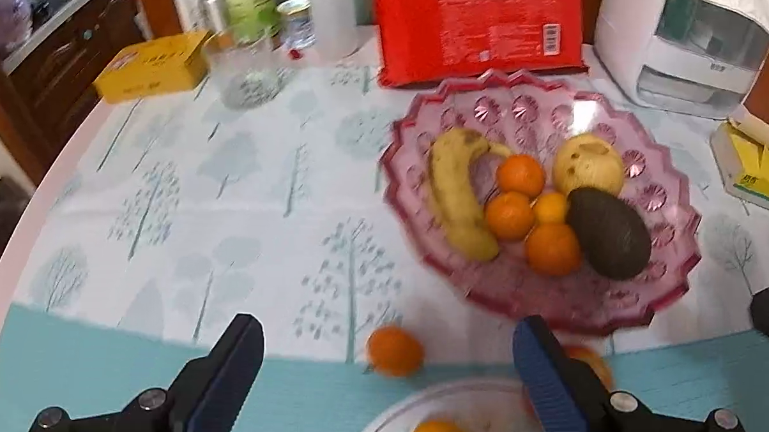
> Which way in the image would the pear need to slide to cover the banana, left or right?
Left
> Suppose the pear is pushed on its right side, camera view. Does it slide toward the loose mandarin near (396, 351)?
Yes
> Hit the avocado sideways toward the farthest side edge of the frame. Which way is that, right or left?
Left
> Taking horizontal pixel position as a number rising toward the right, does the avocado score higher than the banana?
Yes
